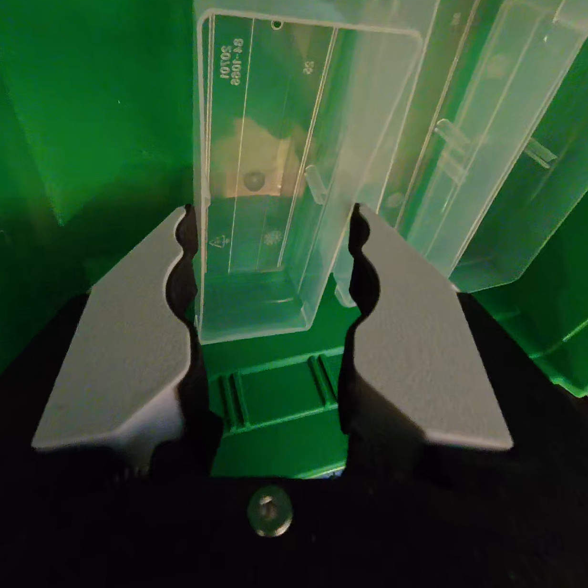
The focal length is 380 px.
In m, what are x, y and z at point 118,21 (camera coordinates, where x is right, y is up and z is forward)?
(-0.053, 0.082, 0.101)

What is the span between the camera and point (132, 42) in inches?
4.20

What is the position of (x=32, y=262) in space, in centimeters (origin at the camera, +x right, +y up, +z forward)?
(-11.6, 1.6, 16.3)

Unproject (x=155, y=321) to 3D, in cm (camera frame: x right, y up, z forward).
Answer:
(-3.0, -0.5, 8.3)

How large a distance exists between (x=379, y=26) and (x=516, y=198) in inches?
5.21

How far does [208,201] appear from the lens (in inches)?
5.10

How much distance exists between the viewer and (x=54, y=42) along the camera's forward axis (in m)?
0.100

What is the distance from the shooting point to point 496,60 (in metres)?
0.130

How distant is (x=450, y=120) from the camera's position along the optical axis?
0.150 metres

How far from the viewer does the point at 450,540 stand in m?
0.053

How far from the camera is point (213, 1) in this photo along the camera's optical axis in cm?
9.0

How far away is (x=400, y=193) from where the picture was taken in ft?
0.572

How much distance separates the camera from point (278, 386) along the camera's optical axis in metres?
0.197
